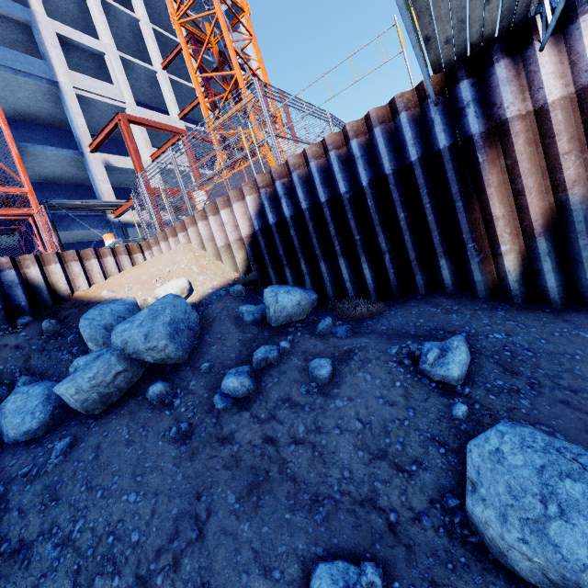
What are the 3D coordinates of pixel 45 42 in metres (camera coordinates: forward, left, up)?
(16.75, 14.16, 14.32)

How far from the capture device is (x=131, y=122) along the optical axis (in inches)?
635

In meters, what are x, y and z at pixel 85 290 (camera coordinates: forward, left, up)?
(8.75, 6.19, 0.10)

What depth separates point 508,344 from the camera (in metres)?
4.36

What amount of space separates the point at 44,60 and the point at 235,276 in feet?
64.9

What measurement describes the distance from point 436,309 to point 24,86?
935 inches

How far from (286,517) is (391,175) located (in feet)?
18.9

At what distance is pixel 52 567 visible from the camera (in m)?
3.07

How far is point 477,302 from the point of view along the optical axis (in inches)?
212

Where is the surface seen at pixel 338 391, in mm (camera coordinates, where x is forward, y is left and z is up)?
(4141, -628, -1378)

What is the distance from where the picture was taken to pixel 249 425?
4.08 m

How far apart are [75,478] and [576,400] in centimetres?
639

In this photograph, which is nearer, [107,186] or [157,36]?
[107,186]

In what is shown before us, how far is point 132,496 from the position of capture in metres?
3.46

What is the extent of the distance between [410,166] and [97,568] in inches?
285

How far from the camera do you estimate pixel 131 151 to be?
51.4 ft

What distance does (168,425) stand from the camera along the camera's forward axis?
4.26m

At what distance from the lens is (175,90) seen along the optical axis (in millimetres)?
26016

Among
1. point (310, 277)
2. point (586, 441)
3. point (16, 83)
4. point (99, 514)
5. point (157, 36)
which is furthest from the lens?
point (157, 36)

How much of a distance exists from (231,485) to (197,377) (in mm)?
1946

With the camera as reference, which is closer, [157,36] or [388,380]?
[388,380]

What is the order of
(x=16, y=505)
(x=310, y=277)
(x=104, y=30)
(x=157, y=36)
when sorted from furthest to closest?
1. (x=157, y=36)
2. (x=104, y=30)
3. (x=310, y=277)
4. (x=16, y=505)

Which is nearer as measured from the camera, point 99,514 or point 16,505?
point 99,514
